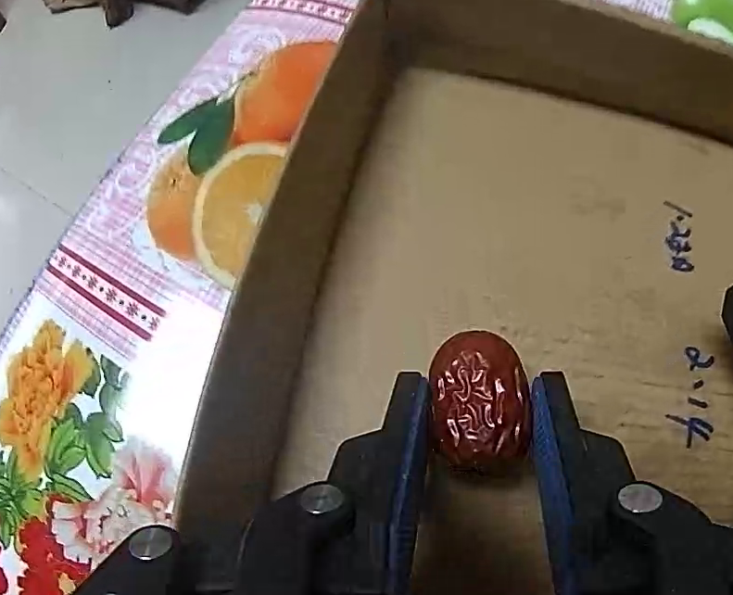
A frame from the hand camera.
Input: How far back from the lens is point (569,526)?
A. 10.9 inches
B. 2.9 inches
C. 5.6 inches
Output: B. 2.9 inches
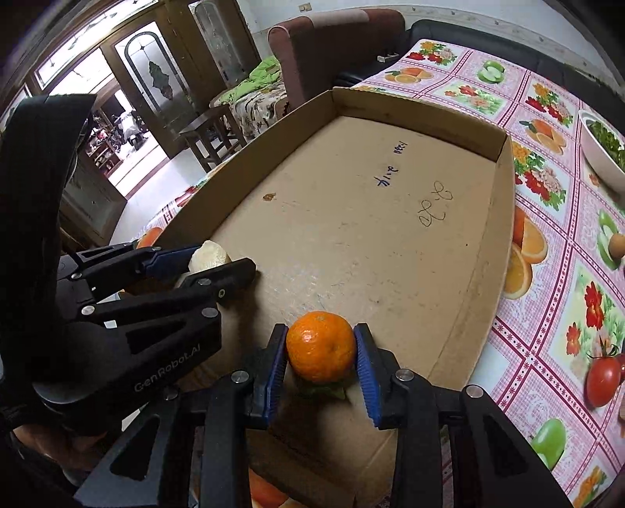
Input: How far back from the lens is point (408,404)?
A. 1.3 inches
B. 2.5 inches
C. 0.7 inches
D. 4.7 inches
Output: B. 2.5 inches
